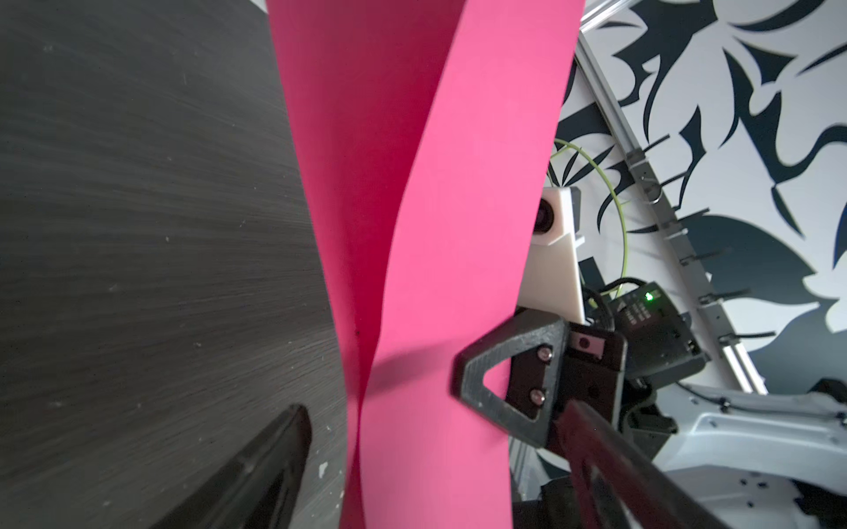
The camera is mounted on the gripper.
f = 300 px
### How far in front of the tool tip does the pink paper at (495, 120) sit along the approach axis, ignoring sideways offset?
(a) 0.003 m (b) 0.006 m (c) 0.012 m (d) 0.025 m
d

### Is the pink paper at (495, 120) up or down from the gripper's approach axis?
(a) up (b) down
a

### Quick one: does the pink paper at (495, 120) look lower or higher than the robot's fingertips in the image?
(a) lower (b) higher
b

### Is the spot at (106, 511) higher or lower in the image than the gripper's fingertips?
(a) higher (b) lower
b

